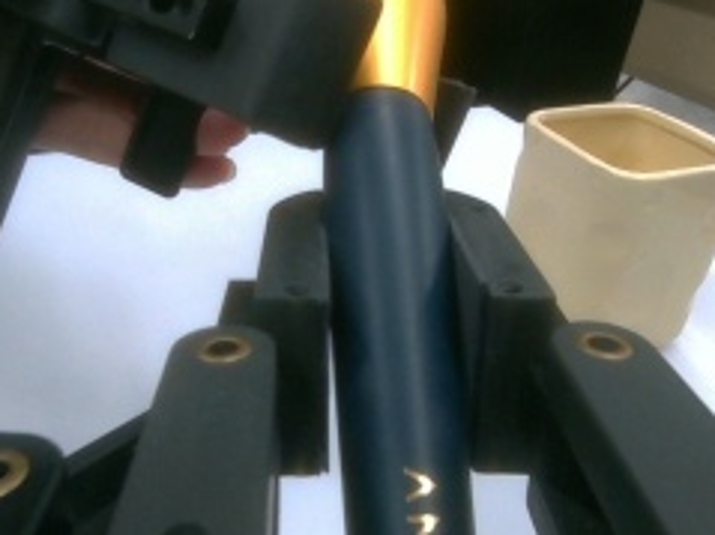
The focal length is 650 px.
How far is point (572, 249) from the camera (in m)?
0.302
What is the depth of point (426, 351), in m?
0.078
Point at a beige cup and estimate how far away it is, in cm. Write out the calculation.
Position in the image: (626, 180)
Endpoints: (516, 182), (714, 248)
Span in the image = √((714 − 516)² + (248 − 182)²) = 209 px
Actual span ≈ 9.4 cm
Distance from the camera = focal length × actual span ÷ span in the image = 650 × 9.4 ÷ 209 = 29.2 cm
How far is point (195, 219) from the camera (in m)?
0.430
